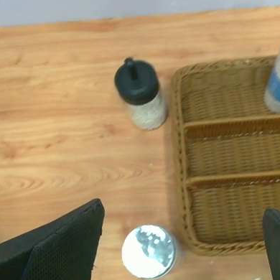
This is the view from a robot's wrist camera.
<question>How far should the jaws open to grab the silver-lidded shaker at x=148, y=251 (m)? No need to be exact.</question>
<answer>0.06 meters</answer>
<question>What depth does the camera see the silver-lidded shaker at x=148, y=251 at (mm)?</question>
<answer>329 millimeters</answer>
